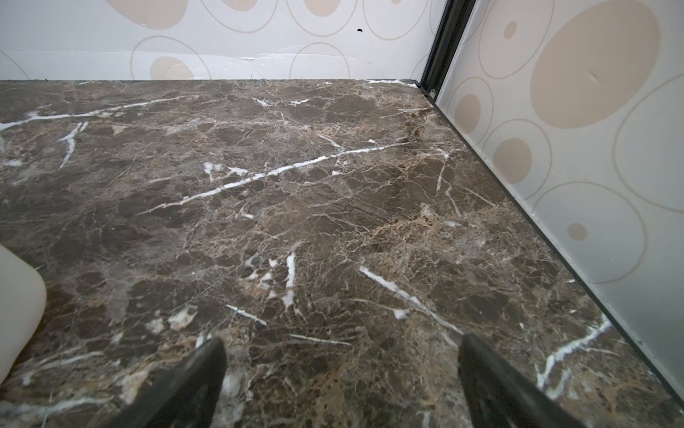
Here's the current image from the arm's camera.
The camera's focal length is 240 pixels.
The range from the camera to the surface at (619, 264) is 0.23m.
The range from the camera to the surface at (222, 120) is 0.28m.
The range from the camera to the surface at (366, 162) is 0.27m.
The range from the camera to the surface at (465, 27) is 0.38m.
The range from the camera to the surface at (299, 187) is 0.23m.
